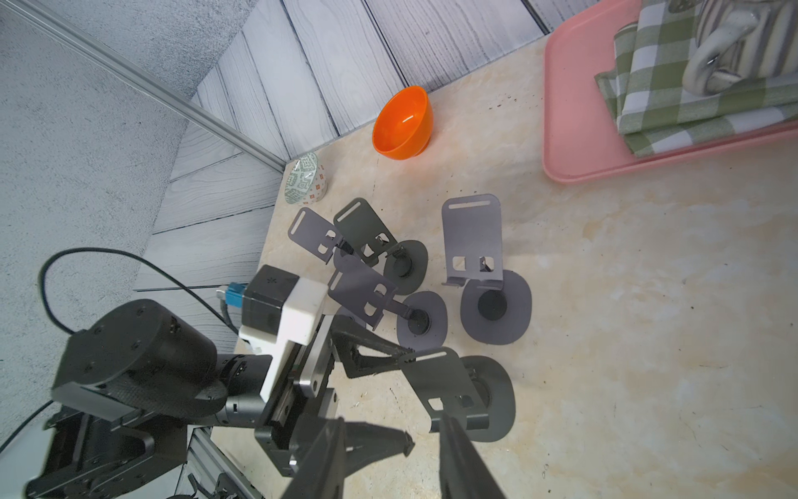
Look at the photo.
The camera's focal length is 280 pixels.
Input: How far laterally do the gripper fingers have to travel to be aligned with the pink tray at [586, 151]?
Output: It comes to 21.2 cm right.
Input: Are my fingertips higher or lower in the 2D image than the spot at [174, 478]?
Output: The fingertips are higher in the 2D image.
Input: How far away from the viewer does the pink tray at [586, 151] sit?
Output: Its depth is about 31.1 cm.
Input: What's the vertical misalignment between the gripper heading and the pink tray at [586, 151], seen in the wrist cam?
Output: 5.5 cm up in the wrist view.
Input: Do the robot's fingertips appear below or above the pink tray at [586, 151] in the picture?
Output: The robot's fingertips appear below the pink tray at [586, 151] in the picture.
